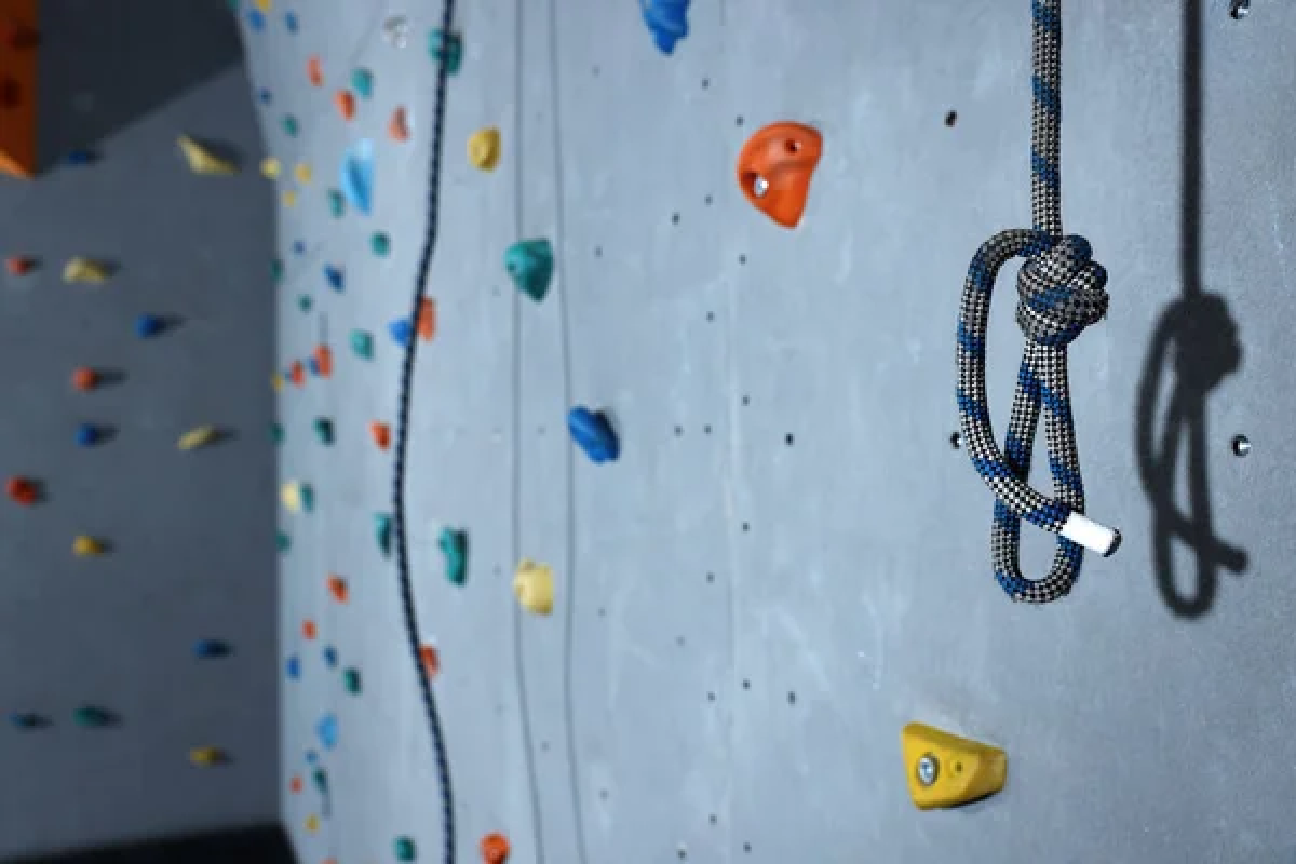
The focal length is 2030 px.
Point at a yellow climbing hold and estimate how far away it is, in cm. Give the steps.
Location: (949, 767)
Edge pixels: (901, 752), (1003, 780)
Size in the image = sqrt((1003 - 901)**2 + (780 - 752)**2) = 106 px
True size ~ 6.6 cm
Depth = focal length * true size / size in the image = 2030 * 6.6 / 106 = 126.4 cm
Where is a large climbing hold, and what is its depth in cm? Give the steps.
Location: (780, 169)
Edge pixels: (772, 217), (789, 124)
Size in the image = sqrt((789 - 772)**2 + (217 - 124)**2) = 95 px
True size ~ 6.8 cm
Depth = focal length * true size / size in the image = 2030 * 6.8 / 95 = 145.3 cm
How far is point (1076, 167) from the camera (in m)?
1.188
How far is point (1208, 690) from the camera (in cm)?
110.8
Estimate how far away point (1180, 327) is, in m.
1.122
